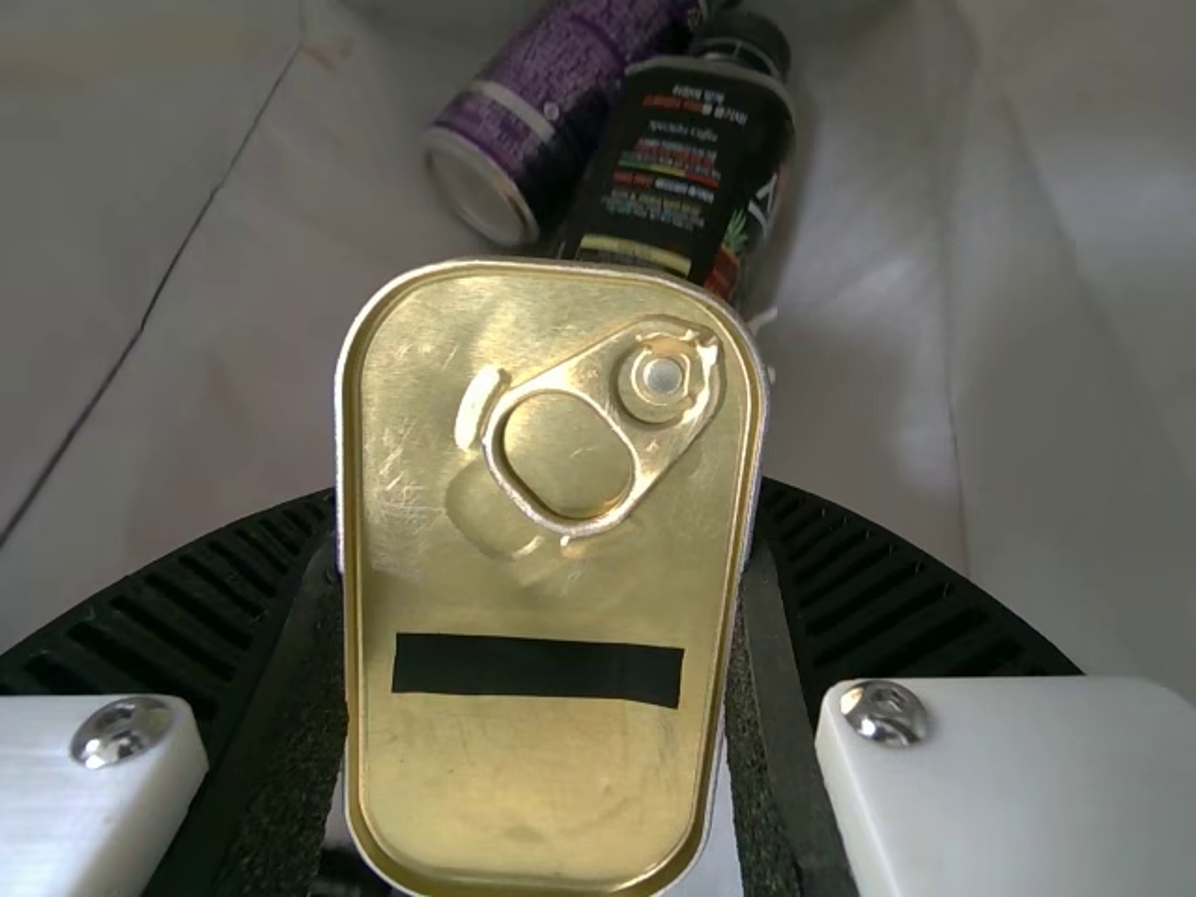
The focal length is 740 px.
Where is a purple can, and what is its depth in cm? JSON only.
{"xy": [552, 103], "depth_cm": 25.9}
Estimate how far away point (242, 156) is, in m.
0.326
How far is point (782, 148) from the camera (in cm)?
24.7
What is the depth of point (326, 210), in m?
0.309
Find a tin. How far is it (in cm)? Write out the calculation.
Location: (542, 767)
Endpoints: (344, 579), (739, 579)
Apparent size = 739 − 344 = 395 px
True size ≈ 5.2 cm
Depth = focal length × true size / apparent size = 740 × 5.2 / 395 = 9.7 cm
